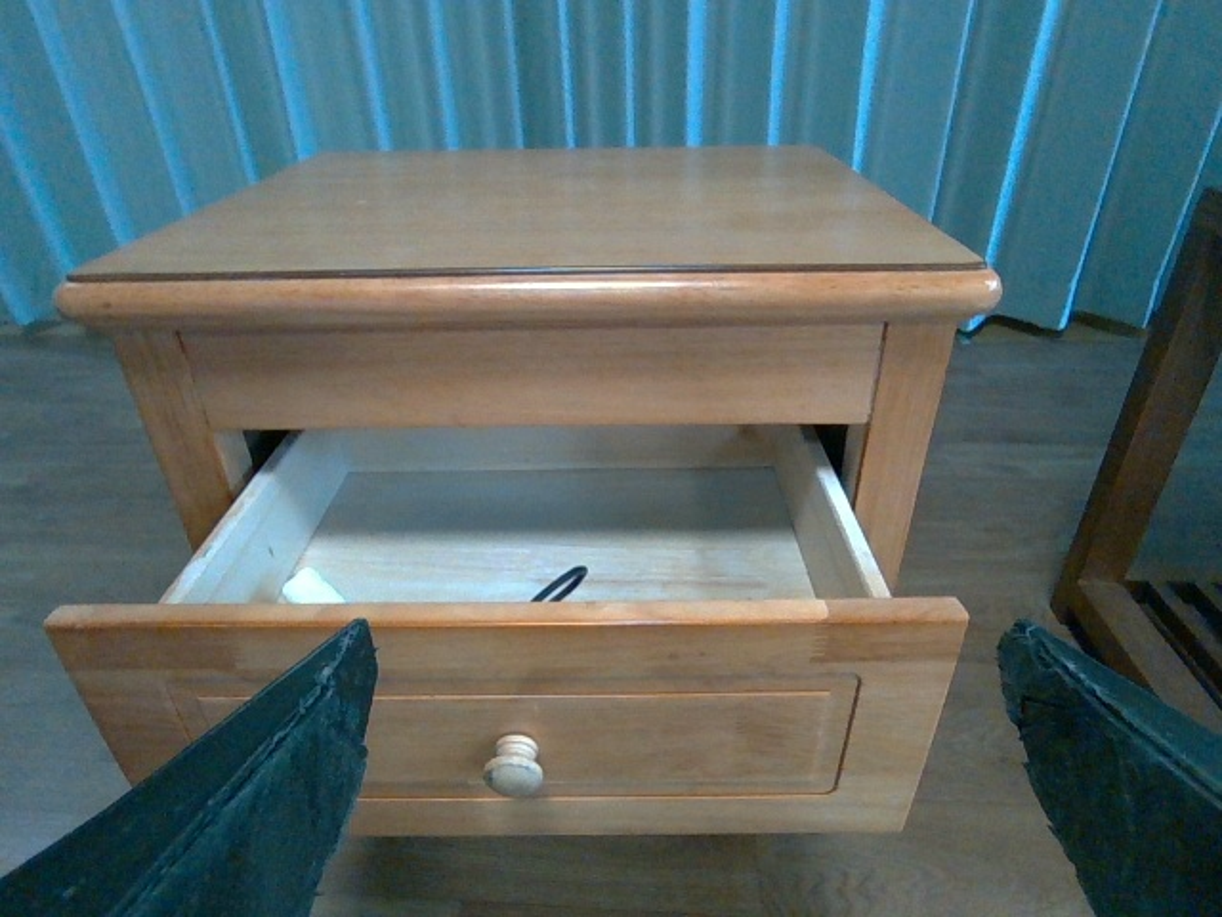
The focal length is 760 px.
**Does the drawer knob measure less than 10 millimeters from side to side?**
no

**How far away from the viewer does the drawer knob sit in mm? A rough figure will do.**
The camera is 324 millimeters from the drawer knob.

